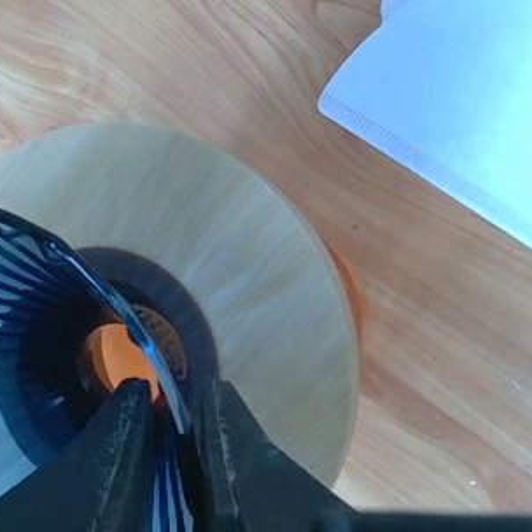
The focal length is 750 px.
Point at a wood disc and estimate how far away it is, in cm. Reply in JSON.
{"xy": [170, 216], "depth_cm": 17.0}
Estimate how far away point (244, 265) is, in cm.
16.4
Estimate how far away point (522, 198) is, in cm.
27.0
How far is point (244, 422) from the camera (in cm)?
11.4
